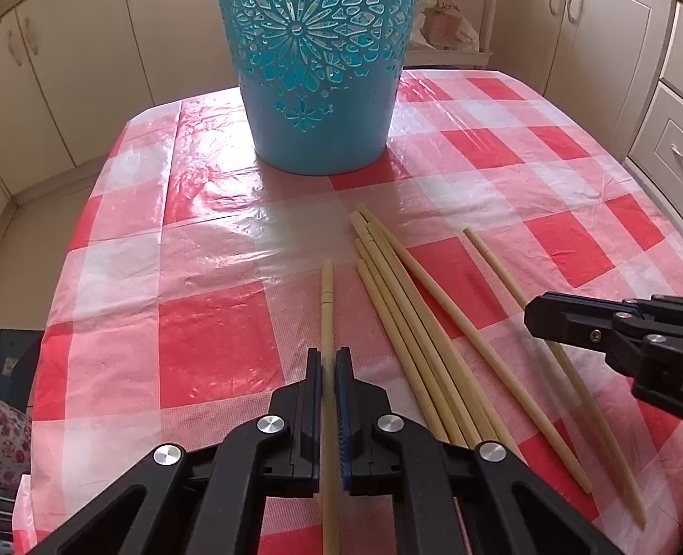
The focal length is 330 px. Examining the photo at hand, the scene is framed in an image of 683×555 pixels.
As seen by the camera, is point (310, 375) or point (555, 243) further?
point (555, 243)

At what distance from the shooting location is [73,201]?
84.5 centimetres

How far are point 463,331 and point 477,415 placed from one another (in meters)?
0.041

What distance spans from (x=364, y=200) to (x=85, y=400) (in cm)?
18.8

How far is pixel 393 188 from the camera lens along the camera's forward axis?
206mm

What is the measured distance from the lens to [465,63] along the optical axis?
735 mm

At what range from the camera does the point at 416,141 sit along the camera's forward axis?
0.240 m

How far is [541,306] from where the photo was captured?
0.413 ft

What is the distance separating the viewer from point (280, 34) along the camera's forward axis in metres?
0.131

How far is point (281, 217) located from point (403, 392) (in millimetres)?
116

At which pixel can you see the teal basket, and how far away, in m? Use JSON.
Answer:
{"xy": [320, 59], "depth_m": 0.143}

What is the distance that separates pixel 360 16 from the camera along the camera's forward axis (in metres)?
0.125

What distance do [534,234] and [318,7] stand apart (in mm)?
179

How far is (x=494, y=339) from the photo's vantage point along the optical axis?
143mm

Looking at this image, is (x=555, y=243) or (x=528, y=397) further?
(x=555, y=243)

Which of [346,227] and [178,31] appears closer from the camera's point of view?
[346,227]

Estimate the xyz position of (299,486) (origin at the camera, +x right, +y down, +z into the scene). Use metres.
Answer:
(-0.009, 0.049, 0.066)

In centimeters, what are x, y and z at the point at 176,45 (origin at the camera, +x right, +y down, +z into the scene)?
(-45.8, -66.3, 69.0)
